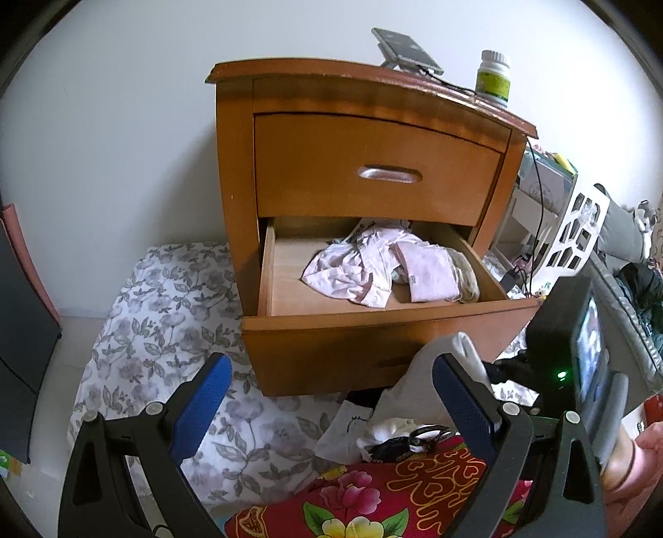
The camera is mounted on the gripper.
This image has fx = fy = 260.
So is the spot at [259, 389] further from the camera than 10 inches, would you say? yes
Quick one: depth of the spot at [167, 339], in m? 0.469 meters
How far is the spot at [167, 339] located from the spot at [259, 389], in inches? 9.6 inches
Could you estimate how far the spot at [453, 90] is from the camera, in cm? 21.8 centimeters
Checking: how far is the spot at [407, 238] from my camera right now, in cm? 43.1 centimeters
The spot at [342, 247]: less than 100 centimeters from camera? yes
